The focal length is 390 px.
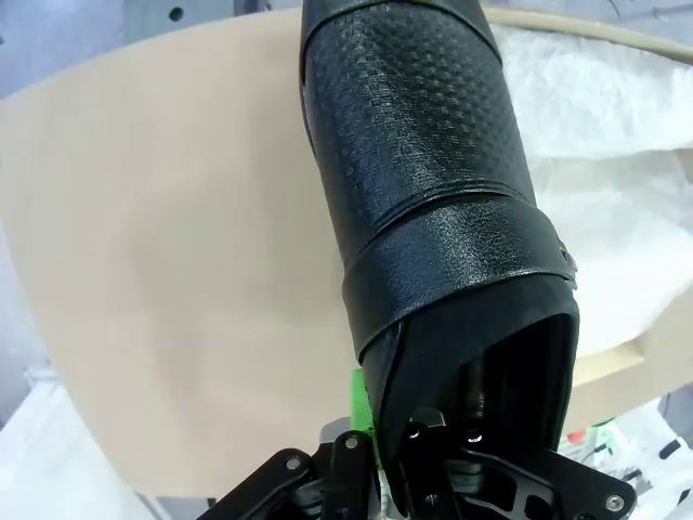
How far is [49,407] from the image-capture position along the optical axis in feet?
3.889

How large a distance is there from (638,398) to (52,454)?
1726mm

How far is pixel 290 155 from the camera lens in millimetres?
340

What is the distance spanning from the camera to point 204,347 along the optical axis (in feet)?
1.348

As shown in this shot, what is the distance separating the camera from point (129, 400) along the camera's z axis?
43.4cm

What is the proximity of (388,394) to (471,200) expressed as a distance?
2.15 inches

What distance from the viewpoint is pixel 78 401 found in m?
0.429

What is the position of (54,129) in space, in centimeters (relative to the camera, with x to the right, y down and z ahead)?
(-31.0, -15.7, 29.8)

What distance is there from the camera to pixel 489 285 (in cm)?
9.0

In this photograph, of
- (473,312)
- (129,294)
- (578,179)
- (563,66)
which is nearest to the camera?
(473,312)

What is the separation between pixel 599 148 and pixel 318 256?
0.277m

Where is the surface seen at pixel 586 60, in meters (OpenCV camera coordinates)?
(0.189, -0.180, 0.243)

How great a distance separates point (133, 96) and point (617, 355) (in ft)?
2.227

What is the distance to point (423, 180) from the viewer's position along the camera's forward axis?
101 millimetres

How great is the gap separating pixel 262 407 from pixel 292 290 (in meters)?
0.163

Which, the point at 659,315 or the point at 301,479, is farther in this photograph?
the point at 659,315

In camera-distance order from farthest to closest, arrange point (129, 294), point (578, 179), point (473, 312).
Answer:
1. point (129, 294)
2. point (578, 179)
3. point (473, 312)

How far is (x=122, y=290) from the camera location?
37.6 centimetres

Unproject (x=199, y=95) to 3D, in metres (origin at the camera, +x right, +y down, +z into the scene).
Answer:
(-0.141, -0.169, 0.310)

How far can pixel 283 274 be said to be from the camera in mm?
385

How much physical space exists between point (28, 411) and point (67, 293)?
53.30 inches

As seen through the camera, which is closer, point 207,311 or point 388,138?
point 388,138

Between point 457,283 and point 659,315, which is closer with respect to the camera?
point 457,283
